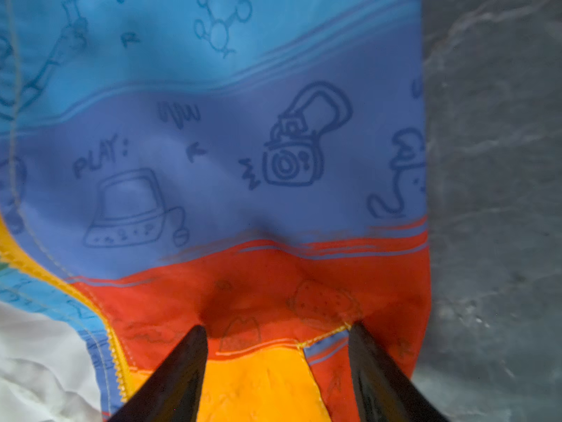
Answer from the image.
The camera is separated from pixel (x=83, y=20) by 7.0 cm.
Judging by eye, pixel (x=528, y=37) is 6.2 cm from the camera.
Relative to the camera, pixel (x=522, y=204) sits at a depth of 7.1 cm.
The distance from pixel (x=139, y=248) to pixel (x=528, y=37) is 12.9 cm.
